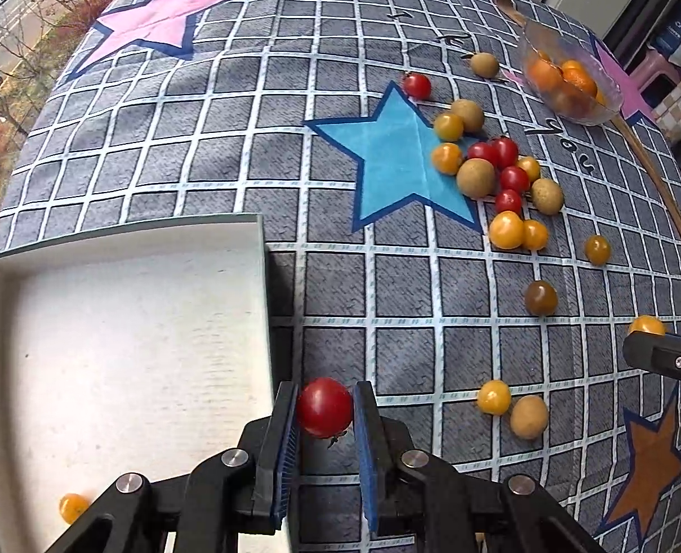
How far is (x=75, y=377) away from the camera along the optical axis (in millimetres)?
160

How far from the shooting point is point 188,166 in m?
0.21

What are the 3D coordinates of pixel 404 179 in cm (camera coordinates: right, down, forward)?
(4.3, -6.5, 22.5)

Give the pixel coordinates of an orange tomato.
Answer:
[646,324]

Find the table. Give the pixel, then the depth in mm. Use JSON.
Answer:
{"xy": [222, 126], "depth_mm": 226}

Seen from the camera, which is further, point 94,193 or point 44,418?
point 94,193

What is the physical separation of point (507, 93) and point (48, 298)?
40.9 centimetres

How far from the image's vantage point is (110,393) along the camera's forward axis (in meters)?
0.16

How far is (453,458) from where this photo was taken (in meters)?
0.17

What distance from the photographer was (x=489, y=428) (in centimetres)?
18.1

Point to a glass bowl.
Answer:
(569,80)

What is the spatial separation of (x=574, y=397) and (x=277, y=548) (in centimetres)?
21.3

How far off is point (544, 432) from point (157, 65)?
427 mm

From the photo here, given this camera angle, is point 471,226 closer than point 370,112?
Yes

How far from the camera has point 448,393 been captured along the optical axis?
0.609 ft

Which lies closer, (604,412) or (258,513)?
(258,513)

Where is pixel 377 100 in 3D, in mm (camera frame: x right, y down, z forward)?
(30, -137, 245)

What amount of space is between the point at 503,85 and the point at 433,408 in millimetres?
292

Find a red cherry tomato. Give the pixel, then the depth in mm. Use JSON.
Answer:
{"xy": [324, 406], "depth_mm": 109}

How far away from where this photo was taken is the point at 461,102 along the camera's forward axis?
0.755 ft

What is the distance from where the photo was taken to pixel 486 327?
20.0 cm

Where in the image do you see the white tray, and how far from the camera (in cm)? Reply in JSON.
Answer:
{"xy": [119, 345], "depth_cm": 17.0}
